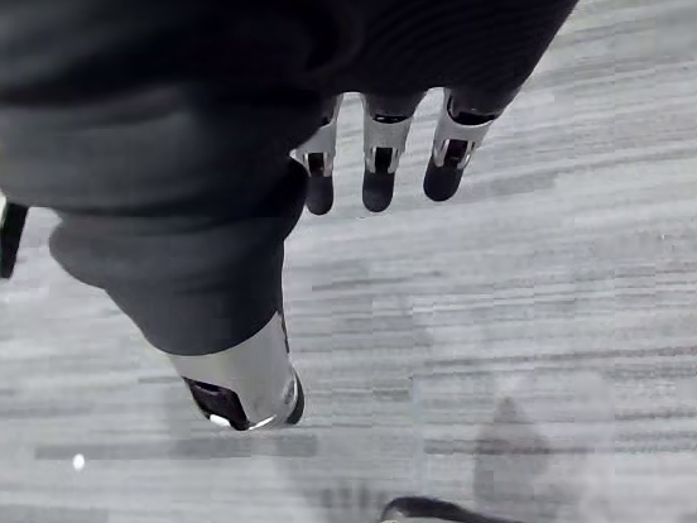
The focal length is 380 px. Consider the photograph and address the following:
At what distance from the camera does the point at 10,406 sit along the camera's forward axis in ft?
2.190

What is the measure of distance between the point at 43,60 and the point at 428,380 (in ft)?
1.819

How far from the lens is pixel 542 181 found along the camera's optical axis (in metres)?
0.620

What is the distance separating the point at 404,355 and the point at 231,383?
496 millimetres

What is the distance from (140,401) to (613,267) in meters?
0.762

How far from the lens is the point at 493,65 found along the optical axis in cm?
7.3

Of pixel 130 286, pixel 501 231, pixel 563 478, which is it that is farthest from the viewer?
pixel 501 231

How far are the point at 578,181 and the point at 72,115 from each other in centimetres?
68.4

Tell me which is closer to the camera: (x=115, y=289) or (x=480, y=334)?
(x=115, y=289)

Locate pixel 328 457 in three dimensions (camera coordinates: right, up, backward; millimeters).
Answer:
(-27, -280, -522)

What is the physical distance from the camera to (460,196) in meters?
0.642

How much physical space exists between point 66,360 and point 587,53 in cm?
107.7

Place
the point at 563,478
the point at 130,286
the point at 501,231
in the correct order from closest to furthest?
the point at 130,286 → the point at 563,478 → the point at 501,231

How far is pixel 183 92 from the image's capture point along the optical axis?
1.71 inches

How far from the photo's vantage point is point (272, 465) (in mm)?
532

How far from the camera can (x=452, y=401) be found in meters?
0.521

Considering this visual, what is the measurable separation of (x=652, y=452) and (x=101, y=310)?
0.896m

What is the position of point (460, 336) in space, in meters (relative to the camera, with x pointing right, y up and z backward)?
(0.161, -0.109, -0.554)

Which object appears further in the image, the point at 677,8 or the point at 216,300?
the point at 677,8

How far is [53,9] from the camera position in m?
0.034

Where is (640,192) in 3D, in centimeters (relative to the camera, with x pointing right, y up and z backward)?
(41.7, 9.7, -58.3)

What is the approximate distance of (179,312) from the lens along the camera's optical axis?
65 mm

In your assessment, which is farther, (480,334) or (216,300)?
(480,334)
